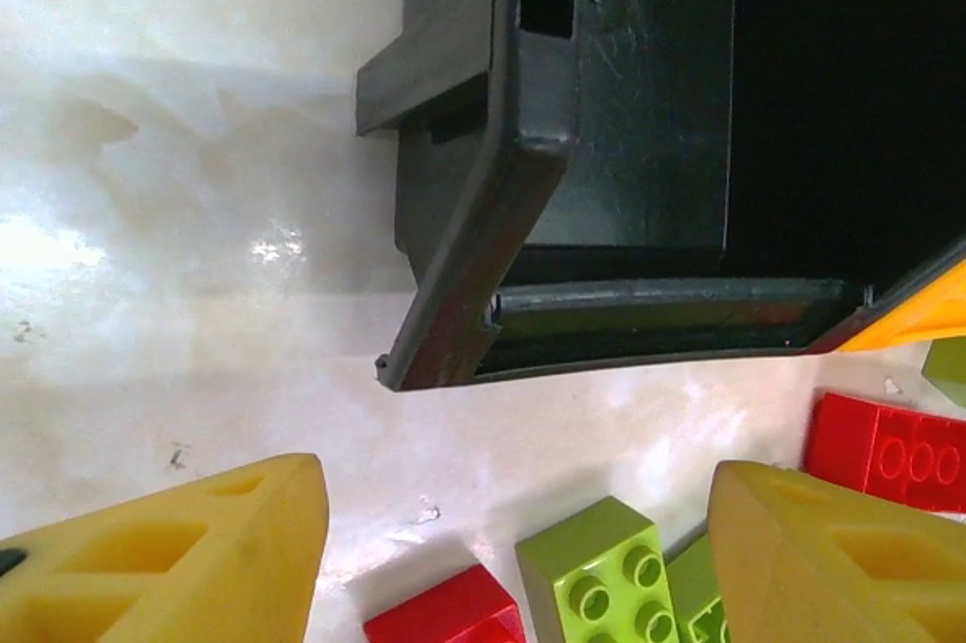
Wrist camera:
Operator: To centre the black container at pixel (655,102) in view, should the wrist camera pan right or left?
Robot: Right.
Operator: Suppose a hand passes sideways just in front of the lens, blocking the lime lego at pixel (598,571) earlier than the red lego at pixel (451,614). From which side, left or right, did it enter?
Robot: Right.
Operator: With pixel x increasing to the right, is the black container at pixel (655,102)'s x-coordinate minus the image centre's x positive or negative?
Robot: Positive.
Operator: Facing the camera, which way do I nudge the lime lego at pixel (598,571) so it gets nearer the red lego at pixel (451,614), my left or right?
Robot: Right.
